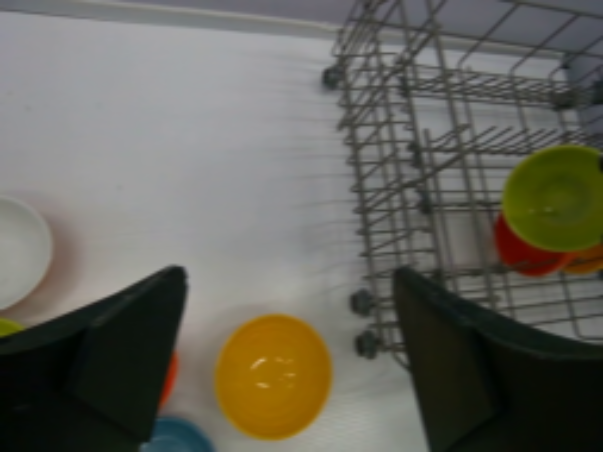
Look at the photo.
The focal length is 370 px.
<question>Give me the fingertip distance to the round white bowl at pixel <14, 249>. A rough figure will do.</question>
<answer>Approximately 375 millimetres.</answer>
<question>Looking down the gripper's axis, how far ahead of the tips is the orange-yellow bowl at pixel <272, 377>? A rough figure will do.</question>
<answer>Approximately 52 millimetres.</answer>
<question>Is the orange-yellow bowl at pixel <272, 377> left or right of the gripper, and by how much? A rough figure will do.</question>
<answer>Left: 29 millimetres.</answer>
